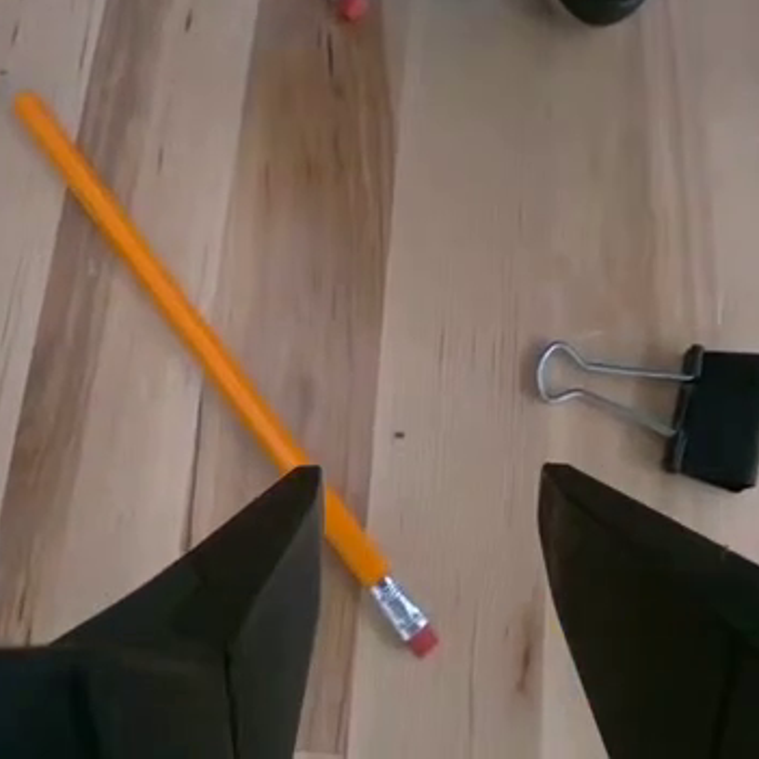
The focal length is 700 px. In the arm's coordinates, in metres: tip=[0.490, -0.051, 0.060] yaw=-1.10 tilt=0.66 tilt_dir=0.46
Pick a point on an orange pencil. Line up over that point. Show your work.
Orange pencil: pixel (349, 539)
Spot straight below the gripper: (414, 522)
Gap right in the image ≈ -0.016 m
Gap up in the image ≈ -0.004 m
Image right, in the arm's axes = (cos(yaw), sin(yaw)) = (cos(-1.10), sin(-1.10)) = (0.454, -0.891)
Image up, in the arm's axes = (-sin(yaw), cos(yaw)) = (0.891, 0.454)
Move = gap right × image right + gap up × image up = -0.016 × (0.454, -0.891) + (-0.004) × (0.891, 0.454) = (-0.011, 0.012) m
New position = tip + move = (0.490, -0.051) + (-0.011, 0.012) = (0.479, -0.039) m
Length of the move = √((-0.011)² + 0.012²) = 0.016 m
Lined up already (within 0.02 m)? 0.016 < 0.02, so yes
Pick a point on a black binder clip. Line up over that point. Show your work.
Black binder clip: pixel (714, 435)
Spot straight below the gripper: (414, 522)
Gap right in the image ≈ 0.072 m
Gap up in the image ≈ 0.020 m
Image right, in the arm's axes = (cos(yaw), sin(yaw)) = (cos(-1.10), sin(-1.10)) = (0.454, -0.891)
Image up, in the arm's axes = (-sin(yaw), cos(yaw)) = (0.891, 0.454)
Move = gap right × image right + gap up × image up = 0.072 × (0.454, -0.891) + 0.020 × (0.891, 0.454) = (0.051, -0.055) m
New position = tip + move = (0.490, -0.051) + (0.051, -0.055) = (0.541, -0.106) m
Length of the move = √(0.051² + (-0.055)²) = 0.075 m
Lined up already (within 0.02 m)? 0.075 ≥ 0.02, so no
